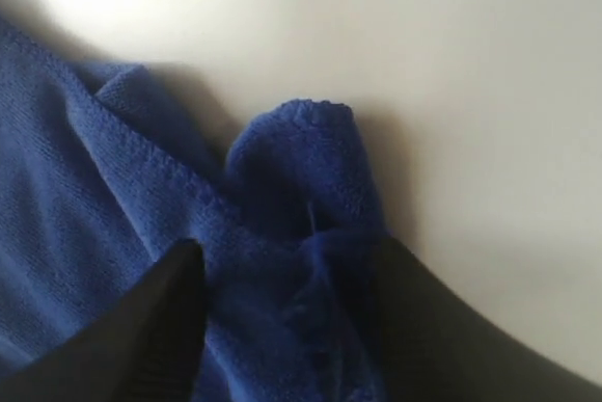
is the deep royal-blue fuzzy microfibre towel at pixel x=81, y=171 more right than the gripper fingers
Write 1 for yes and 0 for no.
0

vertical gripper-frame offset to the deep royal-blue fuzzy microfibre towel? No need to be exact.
9mm up

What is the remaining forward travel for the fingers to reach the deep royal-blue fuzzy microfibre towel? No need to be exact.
38mm

